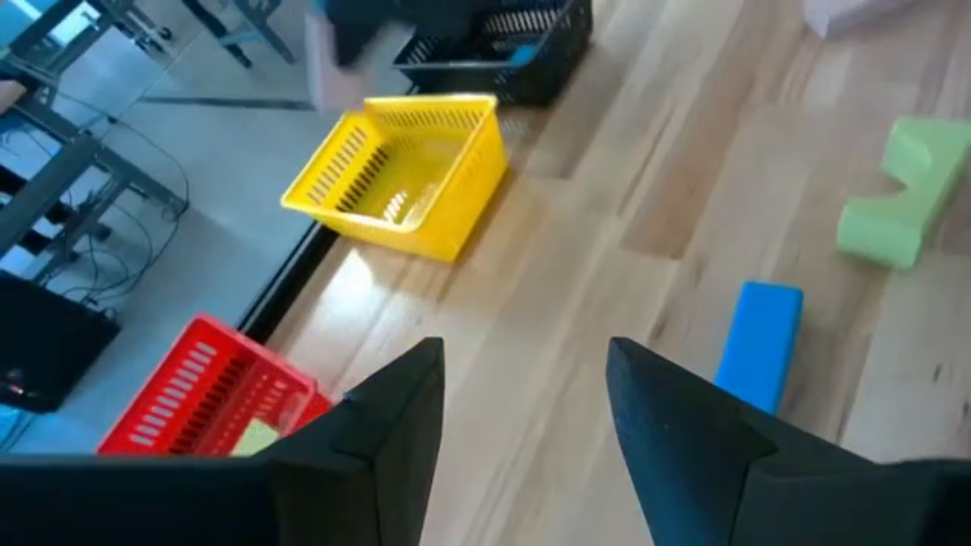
Question: If the green block seen at x=888, y=220 is the target, is a rightward correction in the camera view the wrong move?
Options: yes | no
Answer: no

Question: To keep the blue block seen at x=753, y=370 in view, which half of the photo should you cover, the left or right?
Options: left | right
Answer: left

